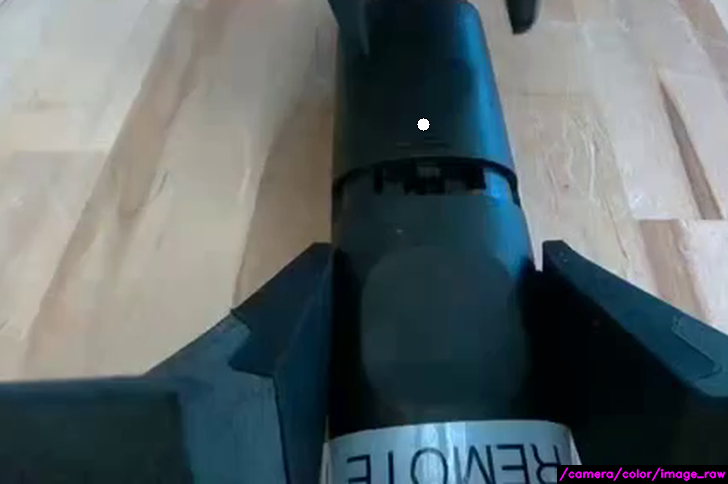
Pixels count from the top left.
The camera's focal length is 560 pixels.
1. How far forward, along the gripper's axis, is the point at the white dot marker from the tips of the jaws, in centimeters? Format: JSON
{"estimate_cm": 1.7}
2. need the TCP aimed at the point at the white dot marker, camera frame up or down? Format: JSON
{"estimate": "up"}
